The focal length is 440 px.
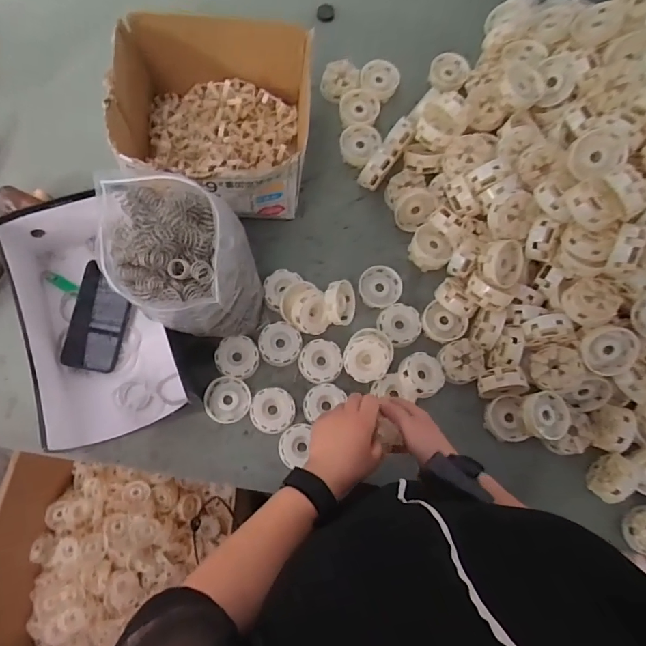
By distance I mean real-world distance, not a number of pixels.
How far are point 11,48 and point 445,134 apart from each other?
0.78 meters

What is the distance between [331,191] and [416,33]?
1.086 feet

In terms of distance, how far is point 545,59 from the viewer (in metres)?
0.75

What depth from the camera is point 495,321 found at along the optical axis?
2.200ft

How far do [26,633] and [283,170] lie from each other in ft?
4.10

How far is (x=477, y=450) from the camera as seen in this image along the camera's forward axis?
0.71 m

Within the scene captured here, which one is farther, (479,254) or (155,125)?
(155,125)

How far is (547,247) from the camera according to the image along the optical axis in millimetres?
656

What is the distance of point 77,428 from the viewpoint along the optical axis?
60.7 cm

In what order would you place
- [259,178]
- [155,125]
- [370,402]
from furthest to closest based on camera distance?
[155,125] > [259,178] > [370,402]

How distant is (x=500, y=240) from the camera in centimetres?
68.0

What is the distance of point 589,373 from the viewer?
0.68 m

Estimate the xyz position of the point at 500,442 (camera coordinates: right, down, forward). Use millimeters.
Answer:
(272, 185, 683)

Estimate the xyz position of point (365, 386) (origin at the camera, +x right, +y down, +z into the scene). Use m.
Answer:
(0.065, 0.101, 0.680)

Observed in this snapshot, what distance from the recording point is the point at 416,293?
0.73m

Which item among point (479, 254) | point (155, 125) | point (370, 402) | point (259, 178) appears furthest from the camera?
point (155, 125)

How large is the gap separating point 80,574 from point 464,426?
97.1 centimetres

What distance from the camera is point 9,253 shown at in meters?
0.60

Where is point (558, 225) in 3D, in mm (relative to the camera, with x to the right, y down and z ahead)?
(326, -133, 645)

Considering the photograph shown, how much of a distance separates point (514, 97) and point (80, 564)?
4.367 ft

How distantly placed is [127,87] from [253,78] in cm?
20.0

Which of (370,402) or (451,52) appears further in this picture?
(451,52)

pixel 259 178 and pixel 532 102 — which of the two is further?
pixel 532 102
